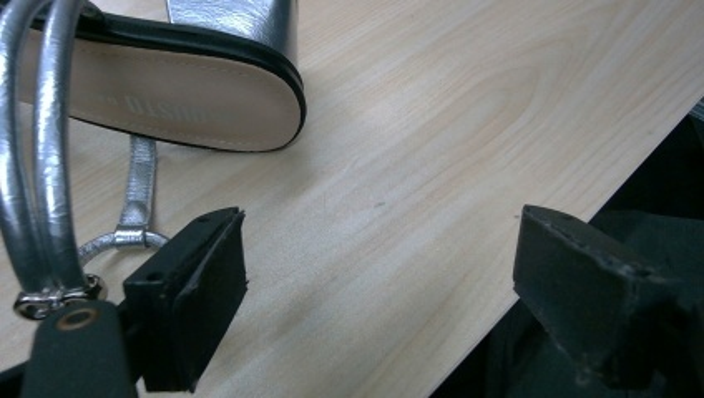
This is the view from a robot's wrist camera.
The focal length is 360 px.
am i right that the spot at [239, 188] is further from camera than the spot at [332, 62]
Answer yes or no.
no
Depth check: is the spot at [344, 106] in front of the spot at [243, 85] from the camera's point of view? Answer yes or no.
no
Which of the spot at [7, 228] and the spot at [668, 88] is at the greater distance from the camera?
spot at [668, 88]
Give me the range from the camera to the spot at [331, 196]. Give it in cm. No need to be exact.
14
